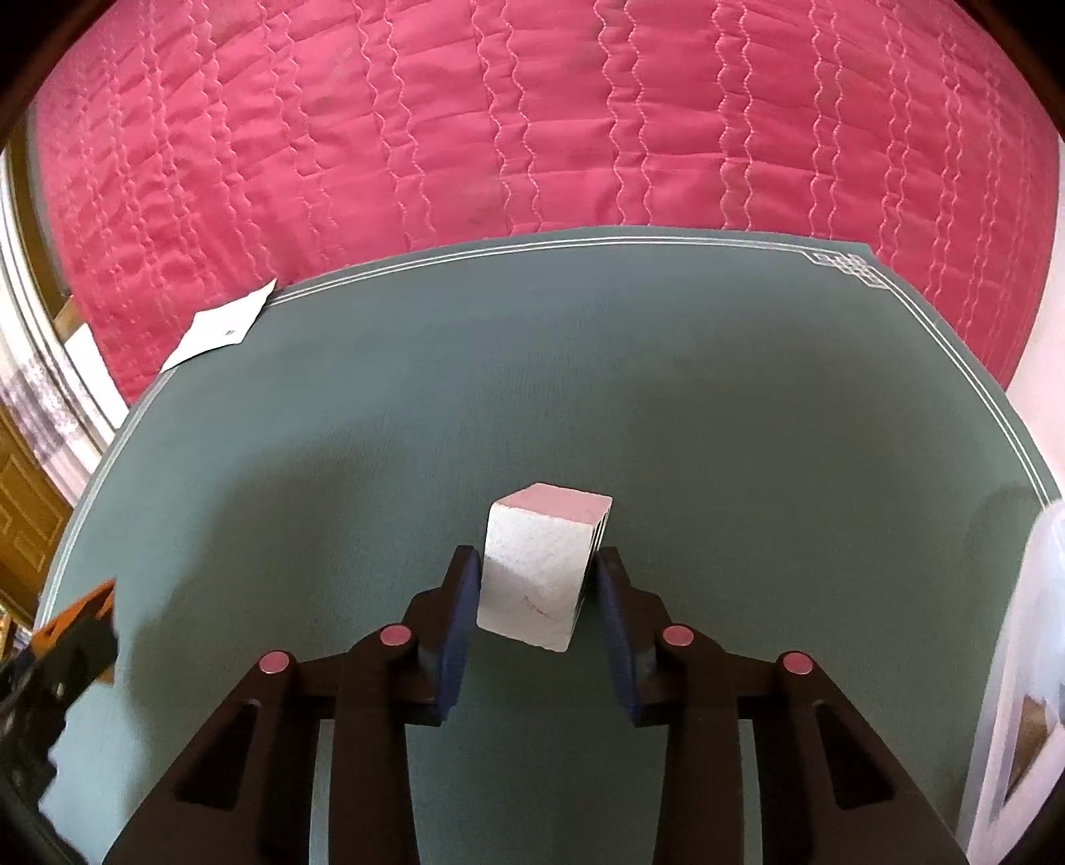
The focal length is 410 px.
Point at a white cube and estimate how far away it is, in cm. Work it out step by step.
Pixel: (536, 571)
Edge pixels: (485, 548), (586, 575)
Apparent span = sqrt((586 - 485)^2 + (575 - 548)^2) = 105 px
Actual span ≈ 3.0 cm
Depth = focal length * actual span / apparent span = 410 * 3.0 / 105 = 11.7 cm
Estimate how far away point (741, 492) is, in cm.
14.3
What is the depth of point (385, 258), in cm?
35.3
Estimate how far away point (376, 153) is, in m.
0.282
